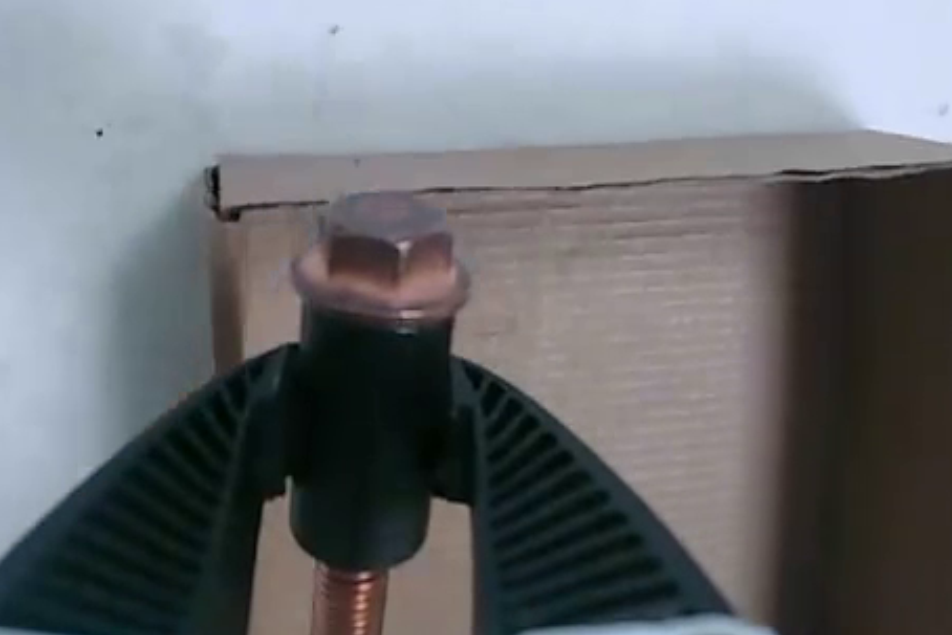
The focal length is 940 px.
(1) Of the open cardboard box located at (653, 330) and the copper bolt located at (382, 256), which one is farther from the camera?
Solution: The open cardboard box
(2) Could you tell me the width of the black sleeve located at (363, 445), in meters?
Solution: Approximately 0.020 m
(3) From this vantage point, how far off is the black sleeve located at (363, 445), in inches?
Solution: Approximately 4.7 in
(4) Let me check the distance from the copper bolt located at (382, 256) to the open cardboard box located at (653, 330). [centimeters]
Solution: Approximately 12.4 cm
